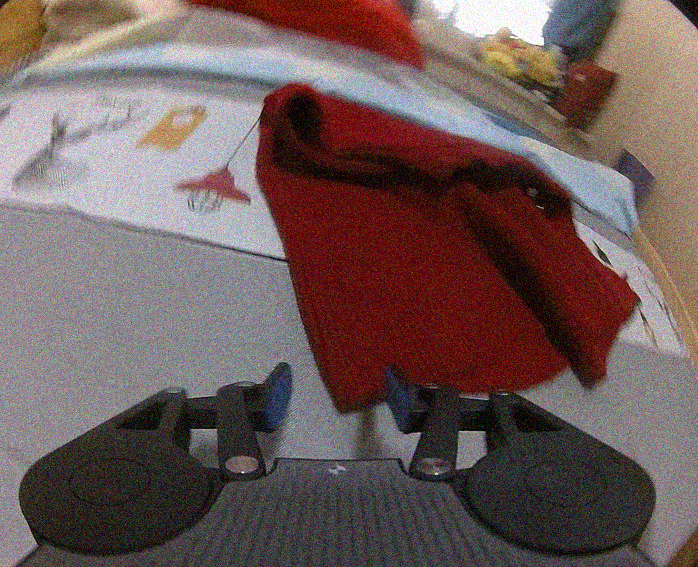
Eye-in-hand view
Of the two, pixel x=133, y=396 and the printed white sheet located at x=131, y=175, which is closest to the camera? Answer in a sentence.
The nearer one is pixel x=133, y=396.
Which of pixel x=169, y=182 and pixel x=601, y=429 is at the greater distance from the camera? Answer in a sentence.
Pixel x=169, y=182 is the farther one.
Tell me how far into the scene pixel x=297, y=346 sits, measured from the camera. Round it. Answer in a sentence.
It's 23 centimetres away.
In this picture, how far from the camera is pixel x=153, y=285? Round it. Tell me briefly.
Estimated at 22 centimetres.
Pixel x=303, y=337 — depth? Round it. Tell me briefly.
Close to 23 centimetres.
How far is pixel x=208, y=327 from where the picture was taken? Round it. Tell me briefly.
22 centimetres, roughly.
